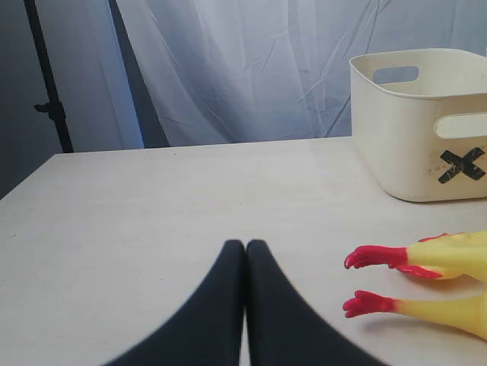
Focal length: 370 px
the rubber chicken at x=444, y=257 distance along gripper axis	20.4 centimetres
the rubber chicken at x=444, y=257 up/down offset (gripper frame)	down 13.4 centimetres
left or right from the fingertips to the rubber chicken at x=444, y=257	right
